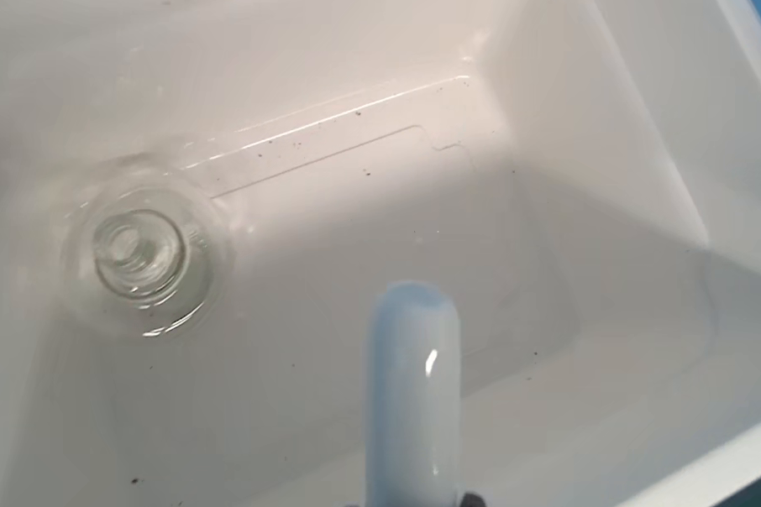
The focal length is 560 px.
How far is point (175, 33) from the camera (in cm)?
24.4
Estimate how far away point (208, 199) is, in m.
0.329
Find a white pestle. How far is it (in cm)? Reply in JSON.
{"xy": [415, 338], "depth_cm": 8.0}
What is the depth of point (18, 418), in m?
0.235
